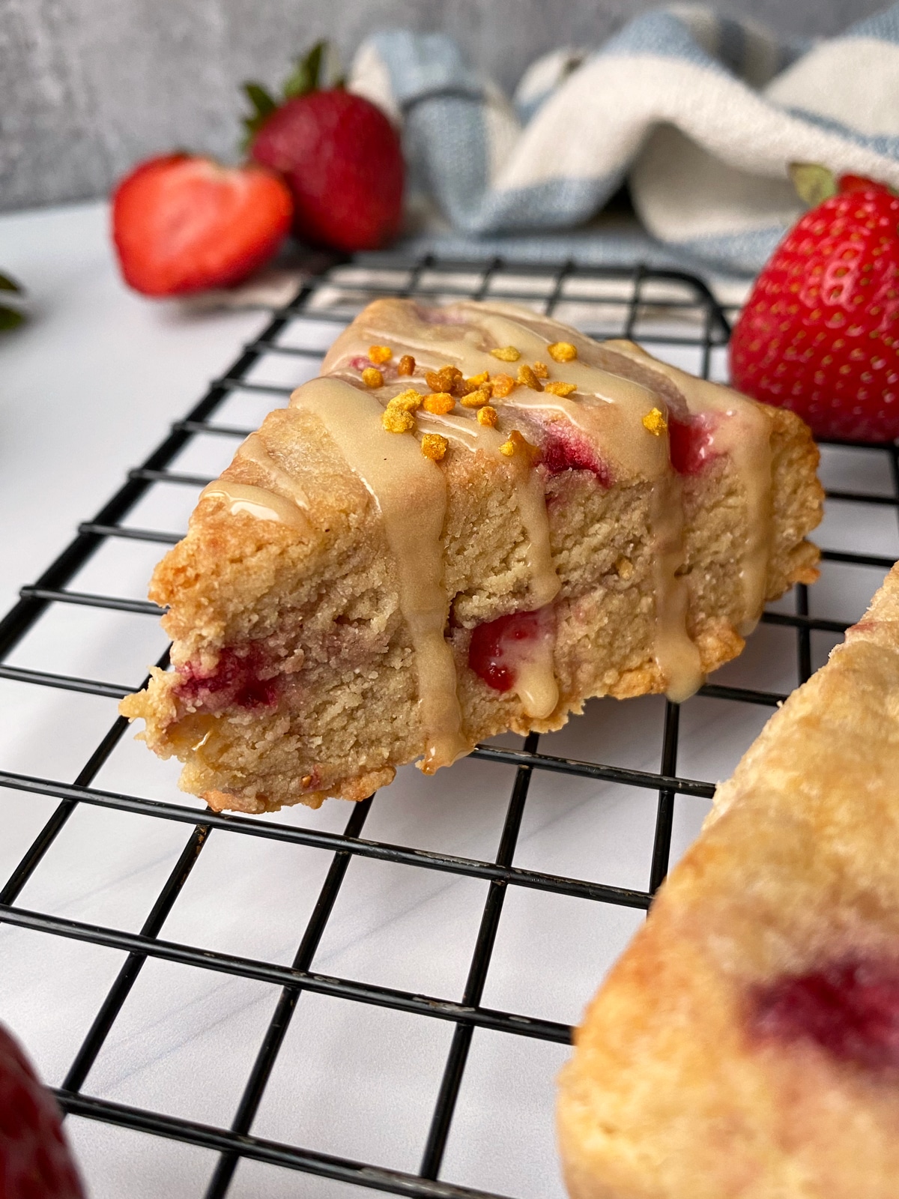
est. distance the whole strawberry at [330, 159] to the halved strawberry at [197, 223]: 3 centimetres.
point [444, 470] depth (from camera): 22 centimetres.
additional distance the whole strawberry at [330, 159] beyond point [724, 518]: 12 centimetres.
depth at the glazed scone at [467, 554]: 22 centimetres.
